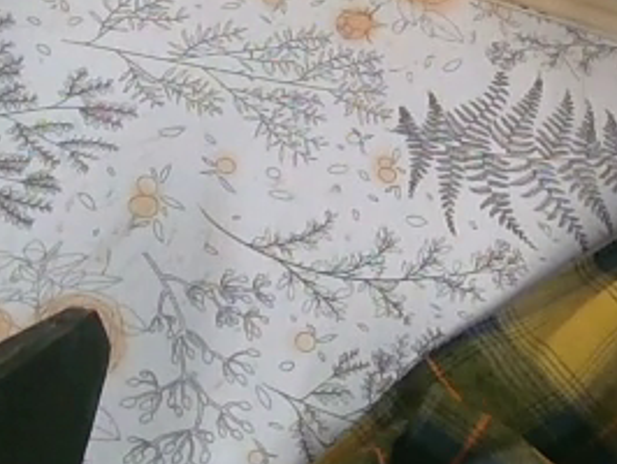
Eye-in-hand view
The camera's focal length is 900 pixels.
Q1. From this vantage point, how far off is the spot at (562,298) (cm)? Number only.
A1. 41.5

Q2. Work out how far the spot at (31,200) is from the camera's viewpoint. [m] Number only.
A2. 0.401

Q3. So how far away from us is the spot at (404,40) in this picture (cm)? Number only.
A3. 46.9

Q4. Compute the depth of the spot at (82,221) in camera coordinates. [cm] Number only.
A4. 40.3

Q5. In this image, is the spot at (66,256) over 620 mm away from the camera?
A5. Nope.

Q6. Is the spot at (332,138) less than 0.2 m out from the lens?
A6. Nope.

